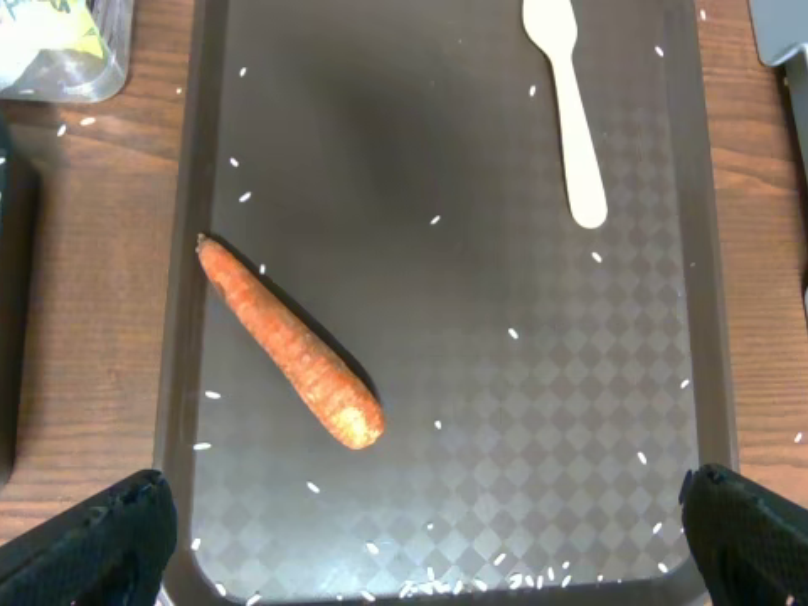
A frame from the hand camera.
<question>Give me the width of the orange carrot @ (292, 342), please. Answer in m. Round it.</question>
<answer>0.02 meters</answer>
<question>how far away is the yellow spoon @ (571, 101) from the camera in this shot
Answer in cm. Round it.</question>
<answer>32 centimeters</answer>
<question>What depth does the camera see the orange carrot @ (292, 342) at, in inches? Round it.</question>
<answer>10 inches</answer>
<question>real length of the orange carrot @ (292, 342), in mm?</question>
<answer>132 millimeters</answer>
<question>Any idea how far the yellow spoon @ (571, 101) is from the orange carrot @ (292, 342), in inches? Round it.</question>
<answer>8 inches</answer>
